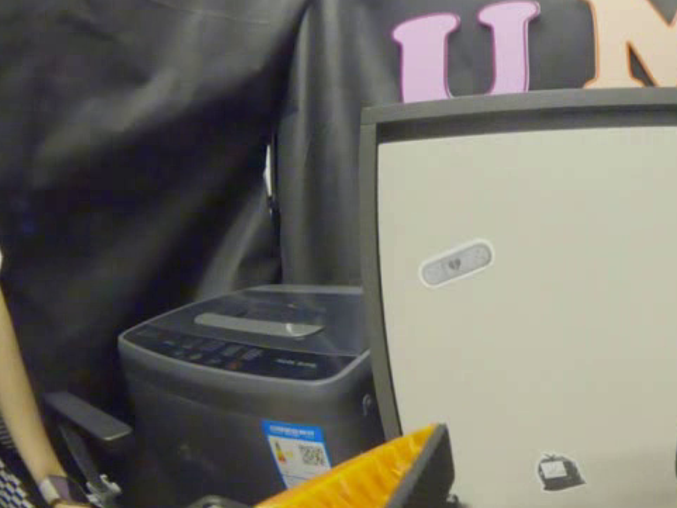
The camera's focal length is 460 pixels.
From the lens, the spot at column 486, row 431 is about 33.4 cm away.
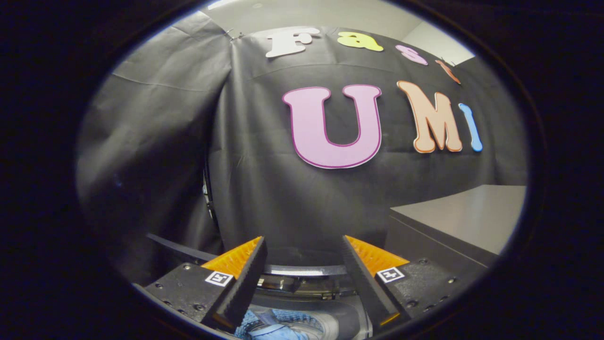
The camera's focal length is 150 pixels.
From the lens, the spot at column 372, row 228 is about 41.8 cm away.
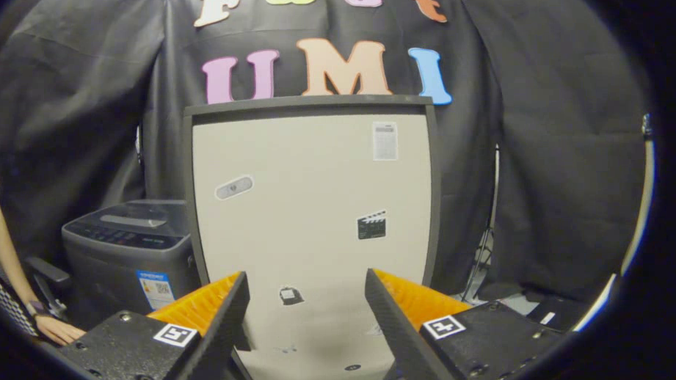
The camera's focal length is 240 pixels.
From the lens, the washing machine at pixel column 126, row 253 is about 28.4 cm away.
